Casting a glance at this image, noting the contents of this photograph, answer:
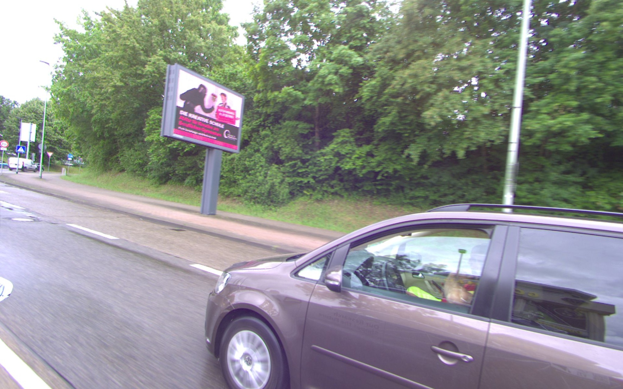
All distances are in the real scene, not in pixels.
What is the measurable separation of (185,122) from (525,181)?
14.0 meters

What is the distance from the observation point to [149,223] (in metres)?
11.3

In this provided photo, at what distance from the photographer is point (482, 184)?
14276 millimetres

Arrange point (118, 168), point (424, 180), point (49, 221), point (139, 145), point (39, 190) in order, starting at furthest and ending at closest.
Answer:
1. point (118, 168)
2. point (139, 145)
3. point (39, 190)
4. point (424, 180)
5. point (49, 221)

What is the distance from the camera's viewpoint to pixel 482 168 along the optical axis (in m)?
17.4

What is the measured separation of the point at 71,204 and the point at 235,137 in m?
7.61

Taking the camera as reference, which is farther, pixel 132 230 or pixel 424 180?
pixel 424 180

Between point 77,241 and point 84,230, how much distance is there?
1465 mm

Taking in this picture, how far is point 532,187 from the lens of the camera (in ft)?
41.3

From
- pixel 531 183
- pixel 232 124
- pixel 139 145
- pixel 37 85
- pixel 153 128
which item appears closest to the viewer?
pixel 531 183

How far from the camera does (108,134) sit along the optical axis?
92.9 feet

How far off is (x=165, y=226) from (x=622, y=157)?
21.4 metres

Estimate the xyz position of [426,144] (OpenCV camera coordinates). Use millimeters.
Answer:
(4638, -2322, 13076)

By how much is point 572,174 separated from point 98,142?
37804 millimetres

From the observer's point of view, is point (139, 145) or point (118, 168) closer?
point (139, 145)

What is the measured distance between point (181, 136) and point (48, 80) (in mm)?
26870

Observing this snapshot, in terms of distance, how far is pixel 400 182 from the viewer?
52.0ft

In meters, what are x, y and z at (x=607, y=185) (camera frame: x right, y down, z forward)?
(10.97, -0.62, 11.91)

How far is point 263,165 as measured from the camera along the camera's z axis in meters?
19.6

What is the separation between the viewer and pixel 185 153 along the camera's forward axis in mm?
24611

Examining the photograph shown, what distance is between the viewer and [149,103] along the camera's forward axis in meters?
23.8

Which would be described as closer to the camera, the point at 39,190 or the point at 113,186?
the point at 39,190

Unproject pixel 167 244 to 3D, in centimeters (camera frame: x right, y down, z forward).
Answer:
(-363, 99, 797)
